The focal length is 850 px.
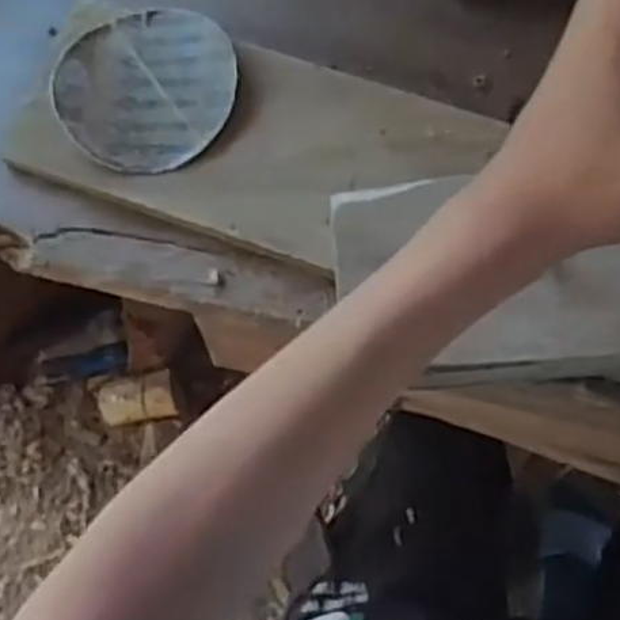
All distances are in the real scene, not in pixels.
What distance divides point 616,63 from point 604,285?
15.4 centimetres

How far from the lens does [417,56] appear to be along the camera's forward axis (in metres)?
0.45

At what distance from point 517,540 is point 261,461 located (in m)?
0.90

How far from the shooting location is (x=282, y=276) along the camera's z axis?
41.1 cm

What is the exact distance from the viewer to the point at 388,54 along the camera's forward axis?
448 millimetres

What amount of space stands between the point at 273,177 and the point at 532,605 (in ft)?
2.73

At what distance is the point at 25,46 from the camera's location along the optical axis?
0.47 m

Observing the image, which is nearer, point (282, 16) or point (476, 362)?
point (476, 362)

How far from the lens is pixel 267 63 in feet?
1.41

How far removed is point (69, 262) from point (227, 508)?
19.9 cm

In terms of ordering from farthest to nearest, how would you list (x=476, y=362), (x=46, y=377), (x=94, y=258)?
(x=46, y=377) → (x=94, y=258) → (x=476, y=362)

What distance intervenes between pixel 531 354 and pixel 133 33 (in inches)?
10.29

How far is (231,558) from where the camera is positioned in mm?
268

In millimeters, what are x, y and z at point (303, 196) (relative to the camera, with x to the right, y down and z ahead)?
(-3, -55, 405)

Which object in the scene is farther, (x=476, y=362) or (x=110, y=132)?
(x=110, y=132)

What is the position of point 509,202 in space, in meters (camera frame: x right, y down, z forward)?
(0.056, -0.030, 0.232)

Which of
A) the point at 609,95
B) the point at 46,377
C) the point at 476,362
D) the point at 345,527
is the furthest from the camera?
the point at 46,377

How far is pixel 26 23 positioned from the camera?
47.3cm

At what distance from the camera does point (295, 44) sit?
0.45 metres

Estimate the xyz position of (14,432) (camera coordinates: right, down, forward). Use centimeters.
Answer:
(-39.0, 15.9, 119.1)

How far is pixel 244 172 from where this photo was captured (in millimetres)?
412

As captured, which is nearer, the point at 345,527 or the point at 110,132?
the point at 110,132

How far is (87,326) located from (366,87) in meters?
0.91
